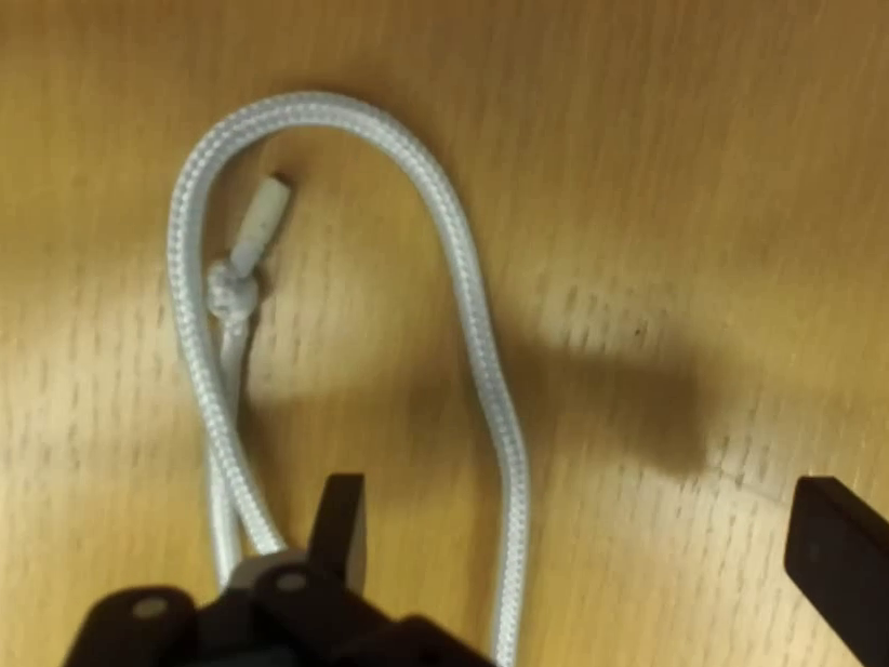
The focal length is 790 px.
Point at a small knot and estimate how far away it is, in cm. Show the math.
Location: (233, 290)
Edges: (233, 267), (233, 321)
Apparent size = 321 - 267 = 54 px
Real size ≈ 1.1 cm
Distance from the camera = focal length × real size / apparent size = 790 × 1.1 / 54 = 16.1 cm
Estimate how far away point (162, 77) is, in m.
0.158
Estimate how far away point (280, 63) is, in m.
0.158
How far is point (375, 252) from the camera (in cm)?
16.9
